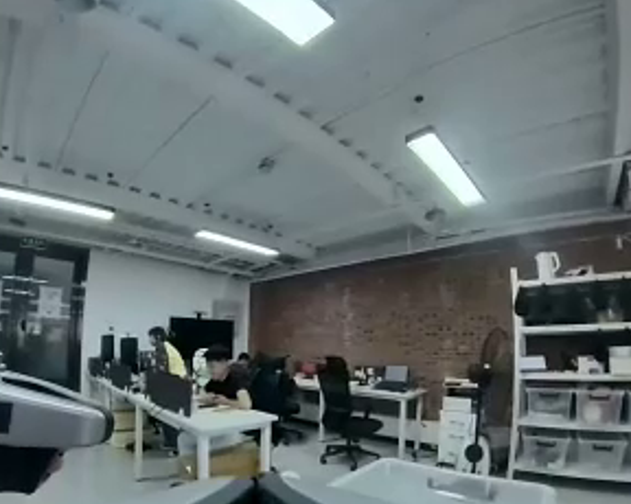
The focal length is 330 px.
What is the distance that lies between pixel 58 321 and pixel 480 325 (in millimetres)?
5668

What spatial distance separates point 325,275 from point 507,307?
8.724 ft

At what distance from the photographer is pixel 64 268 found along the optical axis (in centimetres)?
406.7

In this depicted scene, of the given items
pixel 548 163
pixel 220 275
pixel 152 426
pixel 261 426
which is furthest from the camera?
pixel 220 275

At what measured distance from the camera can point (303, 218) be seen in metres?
4.345

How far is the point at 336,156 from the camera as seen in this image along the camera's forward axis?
2.661 metres

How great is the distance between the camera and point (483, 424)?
10.084 feet

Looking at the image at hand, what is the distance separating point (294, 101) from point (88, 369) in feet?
14.721

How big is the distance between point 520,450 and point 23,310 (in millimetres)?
6278

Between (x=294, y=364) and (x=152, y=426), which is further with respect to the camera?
(x=294, y=364)

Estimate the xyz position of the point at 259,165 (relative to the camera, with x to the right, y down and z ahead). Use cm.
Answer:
(-50.4, -81.3, 305.3)

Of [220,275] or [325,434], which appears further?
[220,275]

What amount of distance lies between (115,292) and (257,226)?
8.117 ft

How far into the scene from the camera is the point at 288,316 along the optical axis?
549.9cm

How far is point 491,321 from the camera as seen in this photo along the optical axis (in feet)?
11.932

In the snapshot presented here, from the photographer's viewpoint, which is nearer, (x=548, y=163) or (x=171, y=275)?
(x=548, y=163)

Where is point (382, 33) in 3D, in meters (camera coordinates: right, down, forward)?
(0.393, -1.224, 1.753)

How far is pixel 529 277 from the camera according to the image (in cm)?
350.5

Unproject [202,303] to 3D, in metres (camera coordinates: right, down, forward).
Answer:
(-1.984, 0.879, 5.528)

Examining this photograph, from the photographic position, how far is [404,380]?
3.659m

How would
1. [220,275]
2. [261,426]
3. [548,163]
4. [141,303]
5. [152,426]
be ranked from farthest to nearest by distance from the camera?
[220,275] → [141,303] → [152,426] → [548,163] → [261,426]

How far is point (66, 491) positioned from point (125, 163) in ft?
9.776

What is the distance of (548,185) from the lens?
3229 millimetres
